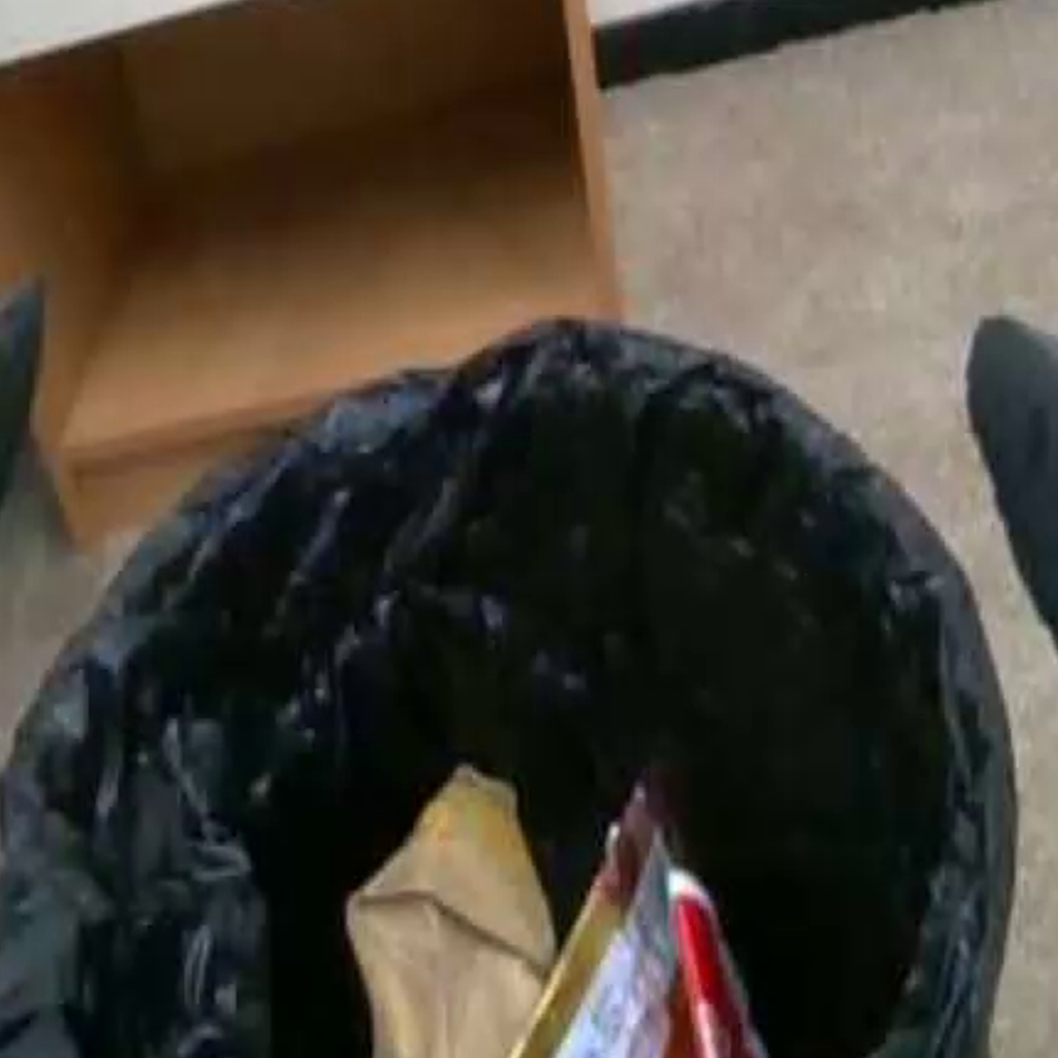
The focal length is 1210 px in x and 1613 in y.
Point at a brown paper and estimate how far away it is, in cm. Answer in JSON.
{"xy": [451, 928], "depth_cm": 41.4}
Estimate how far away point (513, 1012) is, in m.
0.408
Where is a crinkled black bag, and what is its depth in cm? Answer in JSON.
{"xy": [581, 559], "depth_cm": 42.3}
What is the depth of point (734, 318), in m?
0.857
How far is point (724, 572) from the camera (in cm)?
39.4
